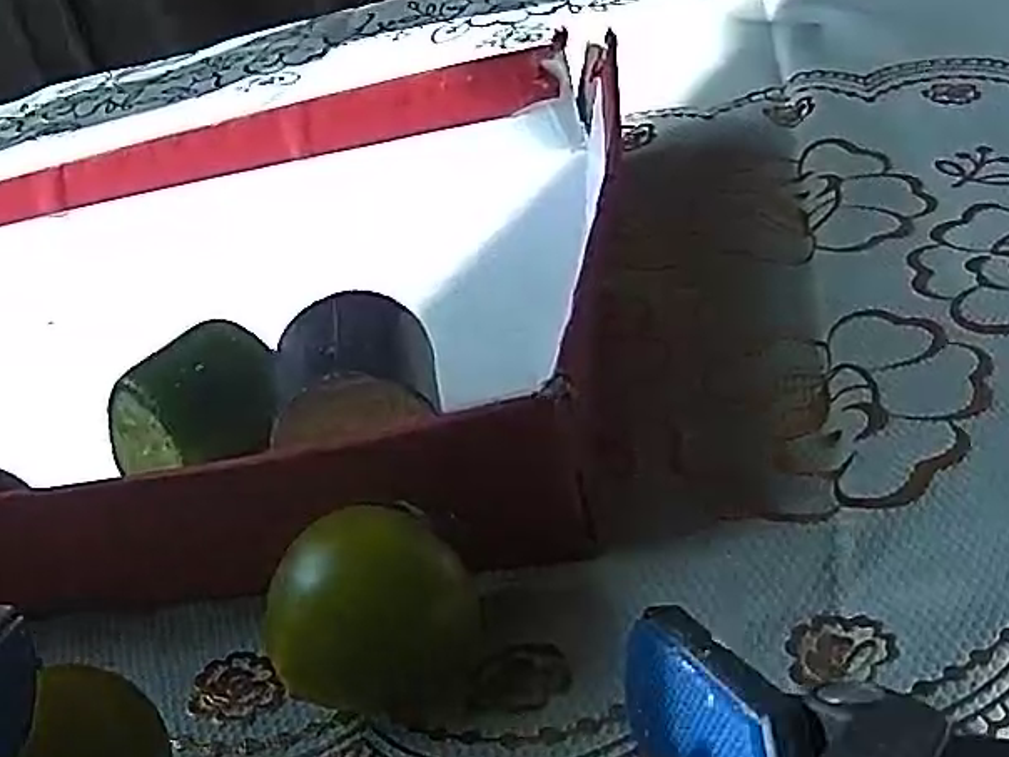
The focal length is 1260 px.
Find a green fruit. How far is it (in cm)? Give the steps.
Pixel: (376, 615)
Opposite edges: (266, 609), (478, 609)
Span in the image = 478 - 266 = 212 px
Actual span: about 3.4 cm
Distance = focal length * actual span / span in the image = 1260 * 3.4 / 212 = 20.2 cm
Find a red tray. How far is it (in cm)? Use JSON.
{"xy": [496, 472], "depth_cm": 21.6}
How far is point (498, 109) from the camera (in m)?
0.38
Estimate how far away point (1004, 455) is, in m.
0.20
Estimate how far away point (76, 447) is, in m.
0.32
